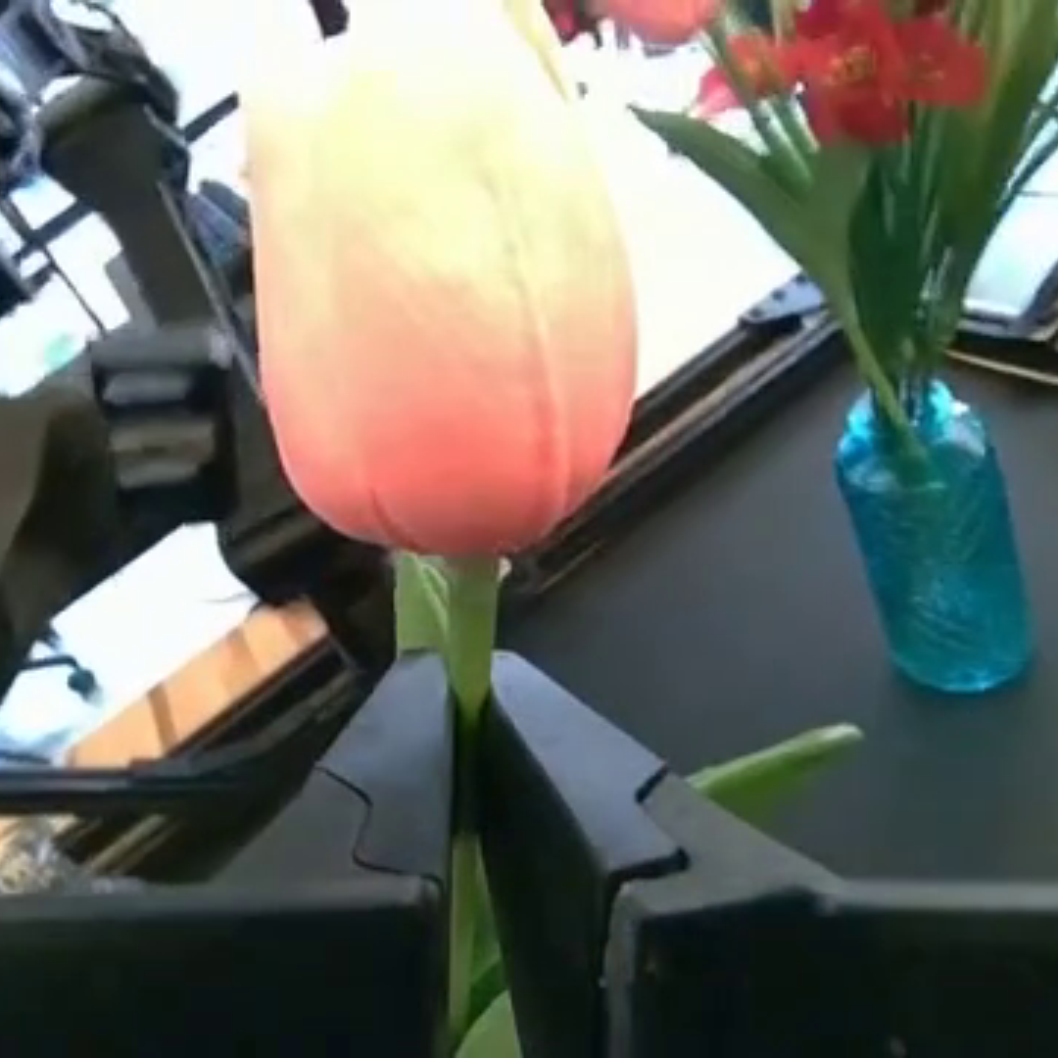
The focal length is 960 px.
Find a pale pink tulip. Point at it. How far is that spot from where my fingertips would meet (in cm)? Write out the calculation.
Where the fingertips would meet: at (484, 694), depth ~ 10.9 cm
Pale pink tulip: at (454, 327), depth ~ 8.1 cm
Ahead = object depth - fingertip depth = 8.1 - 10.9 = -2.8 cm
Right of the fingertips ~ -0.5 cm
Down from the fingertips ~ -3.6 cm
Distance = sqrt(ahead**2 + right**2 + down**2) = sqrt((-2.8)**2 + (-0.5)**2 + (-3.6)**2) = 4.6 cm
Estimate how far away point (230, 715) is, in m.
0.62
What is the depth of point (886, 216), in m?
0.28
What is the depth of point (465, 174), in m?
0.08
